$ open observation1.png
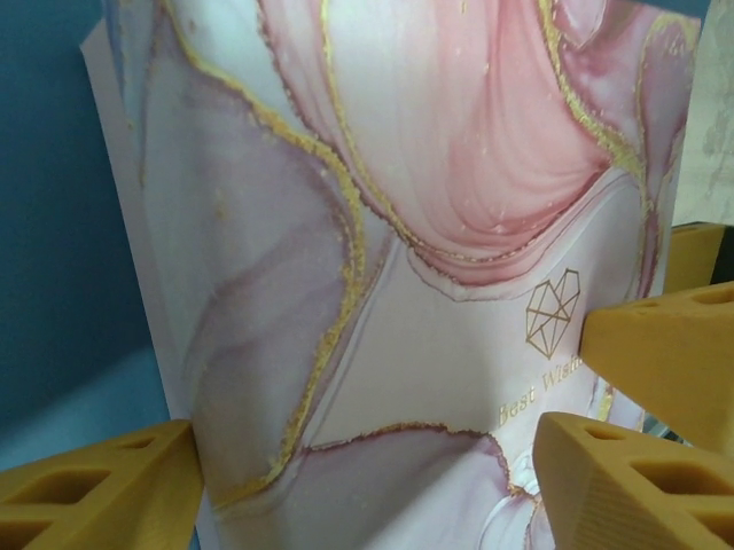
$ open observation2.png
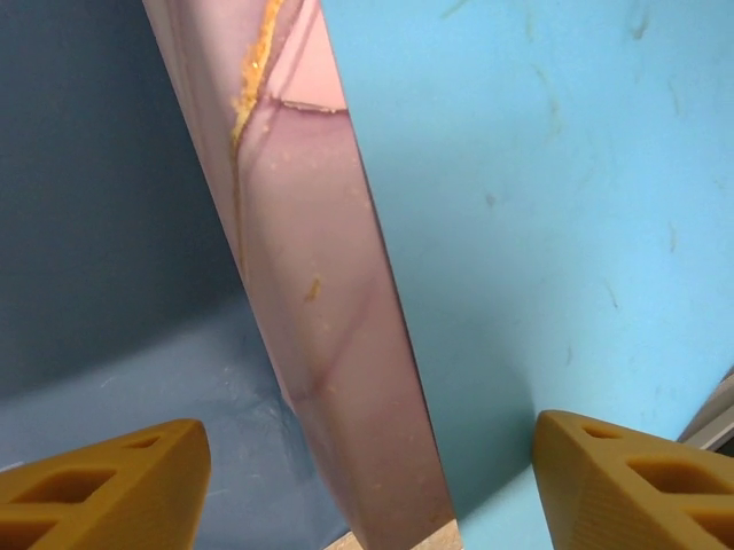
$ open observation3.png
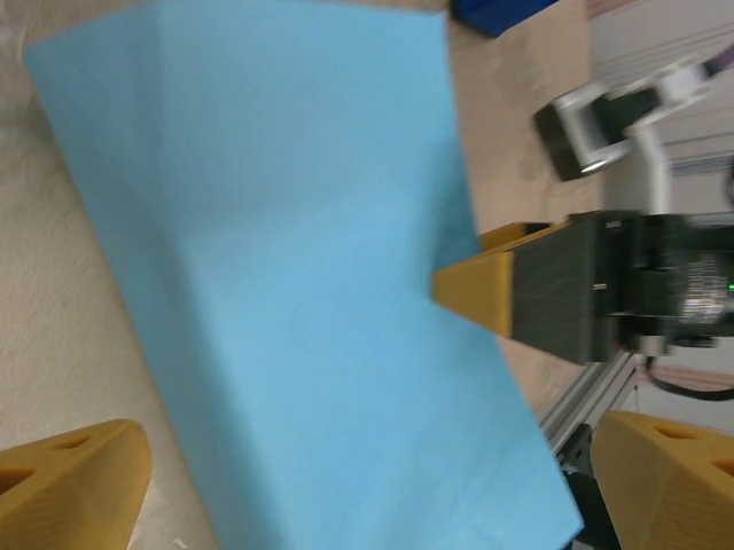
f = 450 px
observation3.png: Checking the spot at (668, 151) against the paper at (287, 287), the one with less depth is the paper at (287, 287).
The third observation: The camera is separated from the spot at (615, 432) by 0.086 meters.
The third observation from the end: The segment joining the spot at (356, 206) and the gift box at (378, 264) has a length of 0.010 meters.
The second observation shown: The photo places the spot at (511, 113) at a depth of 0.075 meters.
